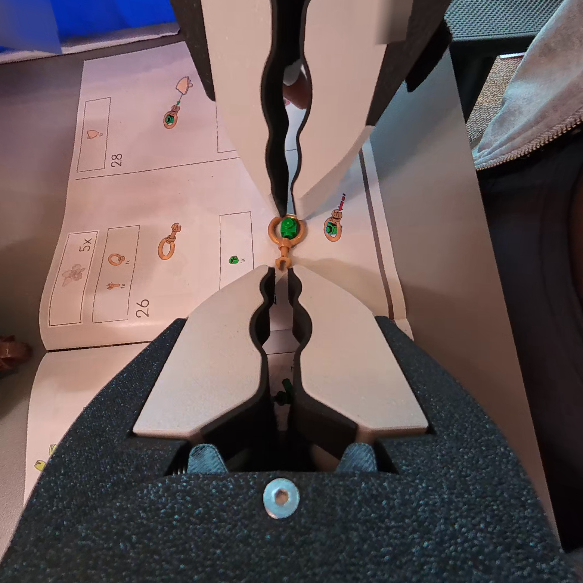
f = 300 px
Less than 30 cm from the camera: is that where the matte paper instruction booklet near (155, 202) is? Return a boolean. true
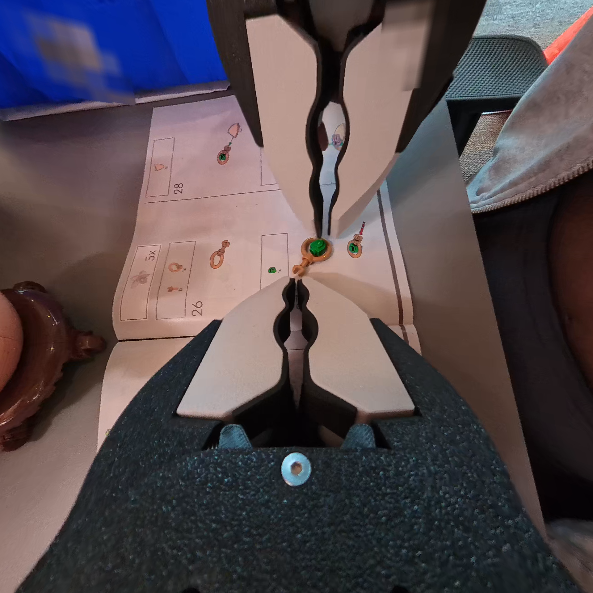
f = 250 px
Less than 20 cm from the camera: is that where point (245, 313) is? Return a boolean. true
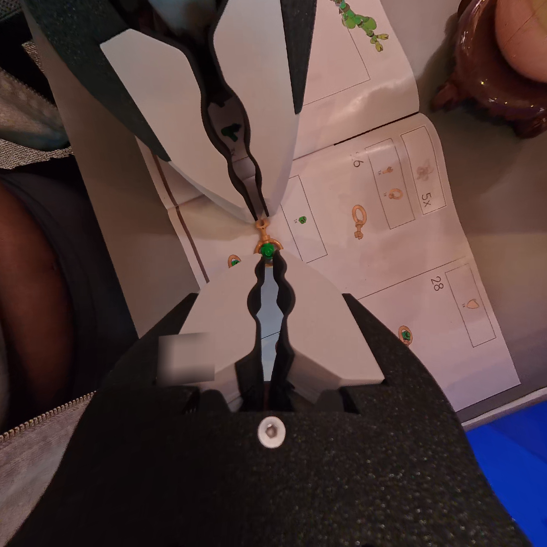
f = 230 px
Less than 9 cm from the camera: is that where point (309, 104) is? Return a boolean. false
